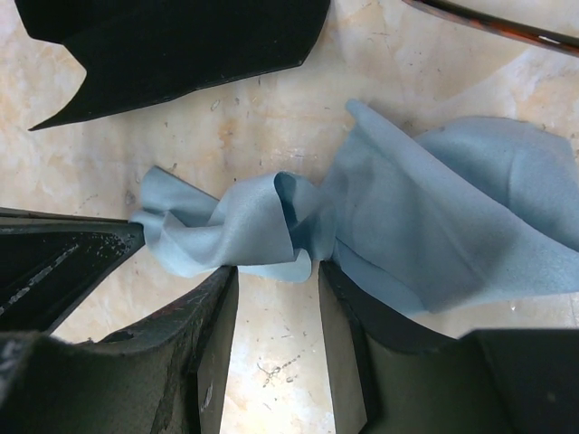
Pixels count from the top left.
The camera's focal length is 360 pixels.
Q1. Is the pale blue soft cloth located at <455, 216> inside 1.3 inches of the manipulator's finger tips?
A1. Nope.

